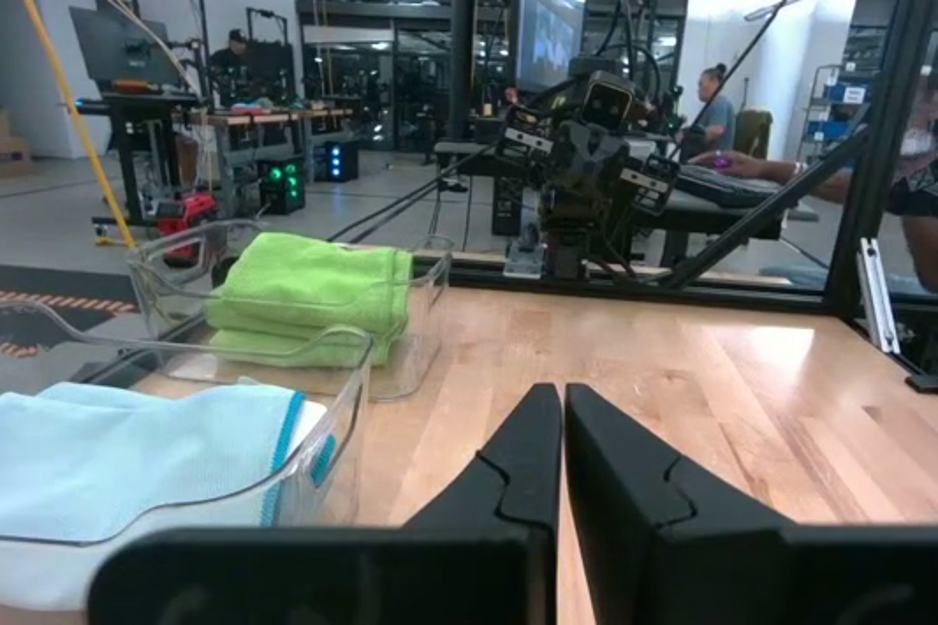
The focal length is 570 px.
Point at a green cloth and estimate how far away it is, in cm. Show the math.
Location: (303, 287)
Endpoints: (218, 287), (407, 307)
Apparent span = sqrt((407 - 218)^2 + (307 - 287)^2) = 190 px
True span: about 16.2 cm
Depth = focal length * true span / apparent span = 570 * 16.2 / 190 = 48.6 cm
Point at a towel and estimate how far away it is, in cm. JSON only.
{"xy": [73, 456], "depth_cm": 29.6}
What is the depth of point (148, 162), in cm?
397.3
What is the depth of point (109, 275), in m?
3.337
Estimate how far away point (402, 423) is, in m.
0.444
